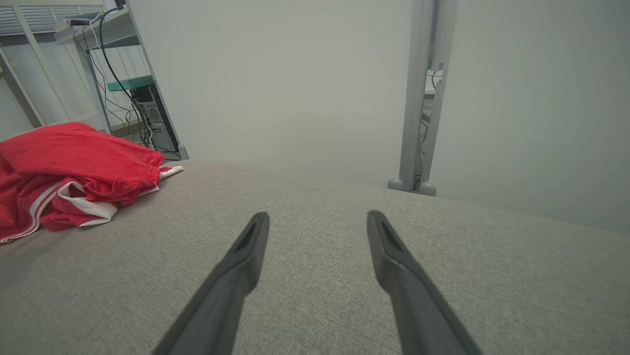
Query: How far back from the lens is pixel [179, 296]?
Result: About 20.7 centimeters
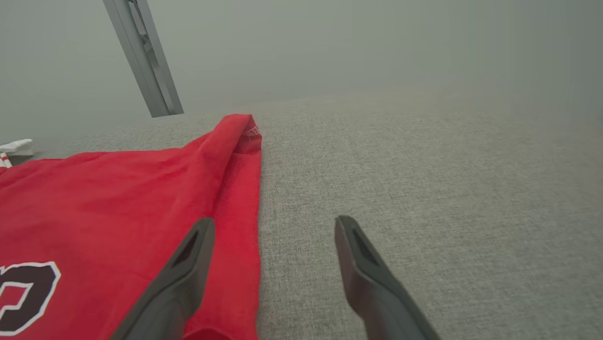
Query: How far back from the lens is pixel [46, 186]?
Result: About 20.9 centimeters
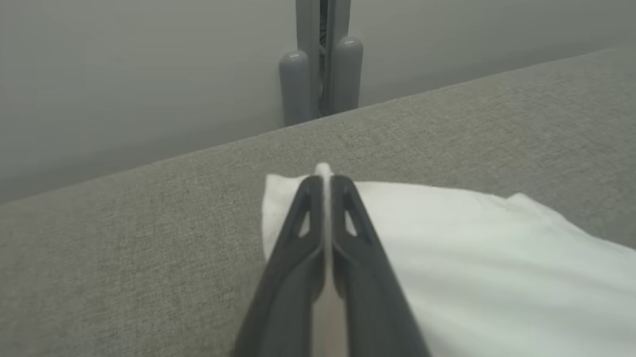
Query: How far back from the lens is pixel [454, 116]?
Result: About 22.8 centimeters
